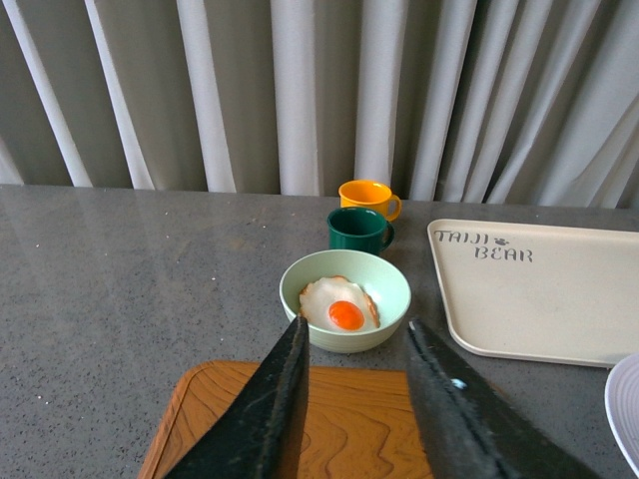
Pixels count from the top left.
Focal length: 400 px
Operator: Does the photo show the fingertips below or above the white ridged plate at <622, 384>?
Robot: Above
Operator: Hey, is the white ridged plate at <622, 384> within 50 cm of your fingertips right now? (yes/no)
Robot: Yes
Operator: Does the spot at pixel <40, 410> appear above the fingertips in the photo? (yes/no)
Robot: No
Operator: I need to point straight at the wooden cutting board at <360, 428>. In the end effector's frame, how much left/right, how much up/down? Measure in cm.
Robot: Right 2.5 cm, then down 21.1 cm
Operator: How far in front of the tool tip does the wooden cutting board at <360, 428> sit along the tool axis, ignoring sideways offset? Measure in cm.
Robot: Roughly 12.1 cm
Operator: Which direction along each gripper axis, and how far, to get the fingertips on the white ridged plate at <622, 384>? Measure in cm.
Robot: Right 24.5 cm, then down 19.7 cm, then forward 15.0 cm
